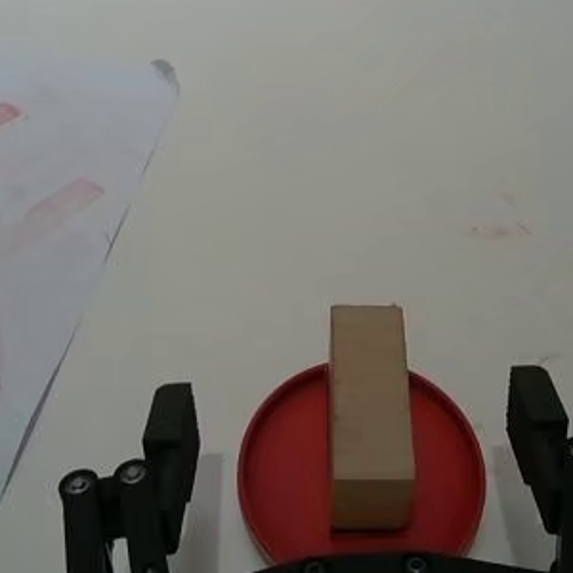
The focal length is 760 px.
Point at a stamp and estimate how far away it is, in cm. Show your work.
Location: (369, 386)
Opposite edges: (368, 307), (374, 530)
Size in pixels = √((374 − 368)² + (530 − 307)²) = 223 px
Actual size ≈ 5.5 cm
Distance = focal length × actual size / size in pixels = 760 × 5.5 / 223 = 18.7 cm
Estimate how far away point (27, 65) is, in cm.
31.1
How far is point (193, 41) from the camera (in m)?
0.327
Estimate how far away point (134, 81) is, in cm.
30.7
